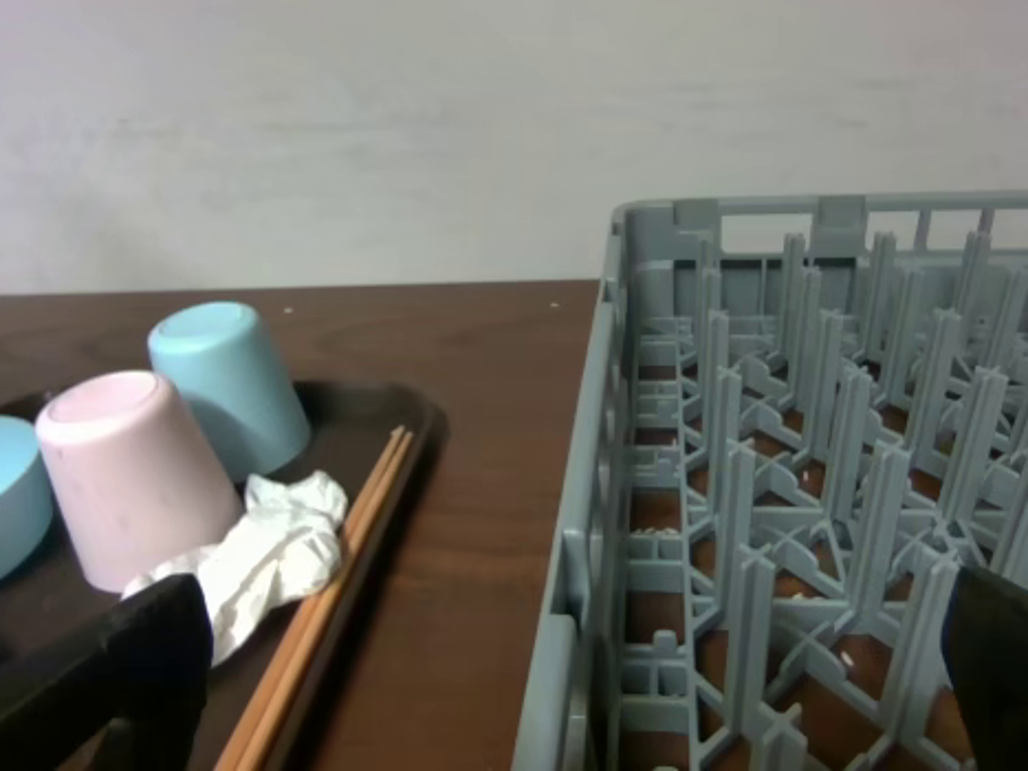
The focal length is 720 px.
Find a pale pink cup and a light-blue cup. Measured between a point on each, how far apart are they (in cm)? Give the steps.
Pale pink cup: at (144, 494), depth ≈ 31.4 cm
Light-blue cup: at (214, 353), depth ≈ 36.6 cm
Offset across the image ≈ 6.4 cm
Depth offset = 36.6 − 31.4 = 5.2 cm
Straight-line distance = √(offset across the image² + depth offset²) = √(6.4² + 5.2²) = 8.2 cm
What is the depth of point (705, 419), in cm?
39.2
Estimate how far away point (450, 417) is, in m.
0.445
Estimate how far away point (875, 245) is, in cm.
45.5
